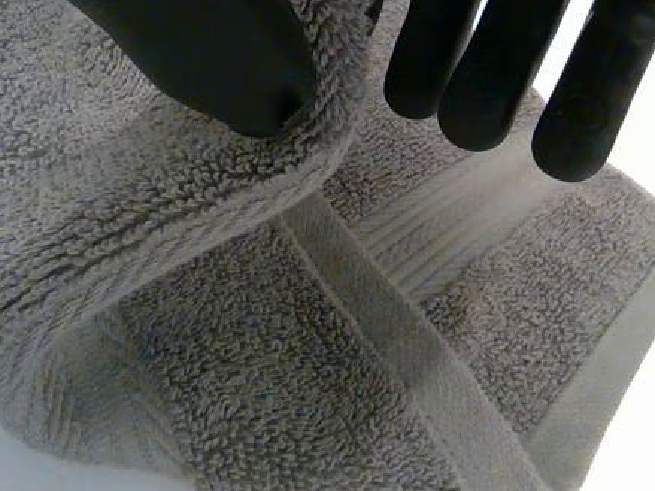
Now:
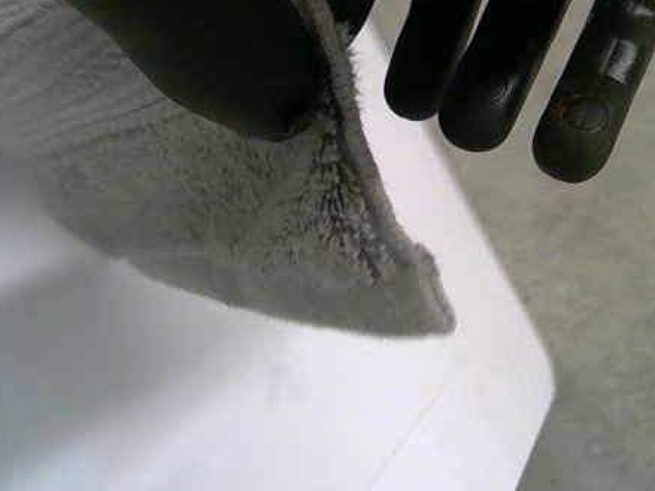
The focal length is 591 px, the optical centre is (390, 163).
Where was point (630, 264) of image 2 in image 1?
out of view
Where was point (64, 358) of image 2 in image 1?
[532, 315]
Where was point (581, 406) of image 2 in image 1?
out of view
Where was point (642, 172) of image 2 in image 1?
out of view
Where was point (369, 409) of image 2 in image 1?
out of view
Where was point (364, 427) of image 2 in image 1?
out of view
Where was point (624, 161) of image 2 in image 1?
out of view
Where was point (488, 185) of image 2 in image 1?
out of view
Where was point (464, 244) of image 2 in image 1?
out of view
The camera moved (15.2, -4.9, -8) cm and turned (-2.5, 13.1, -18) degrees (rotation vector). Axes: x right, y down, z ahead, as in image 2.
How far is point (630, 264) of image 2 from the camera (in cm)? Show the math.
In image 1: out of view, so can't triangulate
Depth ~ 65.8 cm
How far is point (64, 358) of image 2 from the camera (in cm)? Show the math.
In image 1: (532, 315)
Lens distortion: small
Corrected for the turn = (532, 315) rotated by (2.5, -13.1, 18) degrees = (348, 300)
Disparity in x = 348 - 64 = 284 px
Pixels from centre = 348 - 390 = -42 px
Depth = (focal length * move right - pixels from centre * move ahead) / disparity = (591 * 15.2 - (-42) * (-8)) / 284 = (8983.2 - 336) / 284 = 8647.2 / 284 = 30.4 cm
